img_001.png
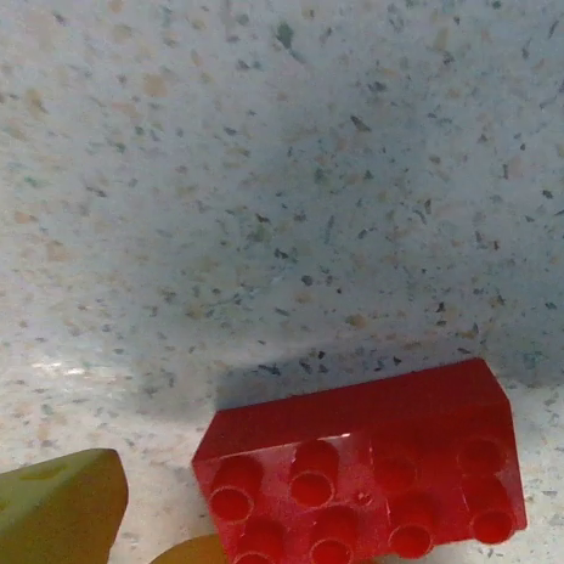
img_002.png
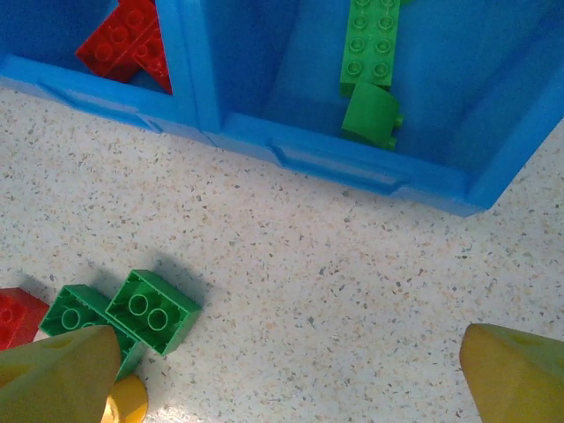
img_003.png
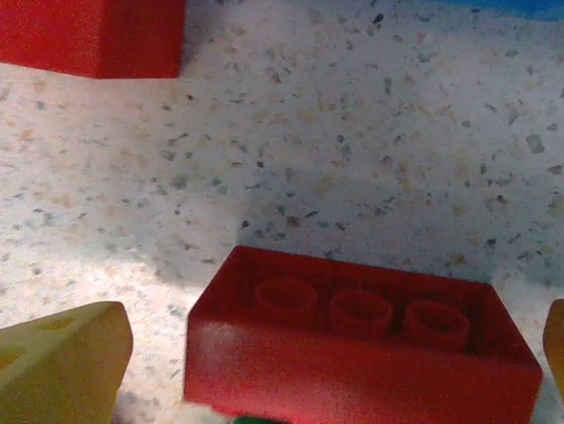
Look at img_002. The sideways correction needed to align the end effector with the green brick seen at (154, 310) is 0.081 m left.
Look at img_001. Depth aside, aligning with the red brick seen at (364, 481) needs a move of 0.002 m right and 0.003 m down.
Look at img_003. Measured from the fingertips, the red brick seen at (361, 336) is 0.015 m away.
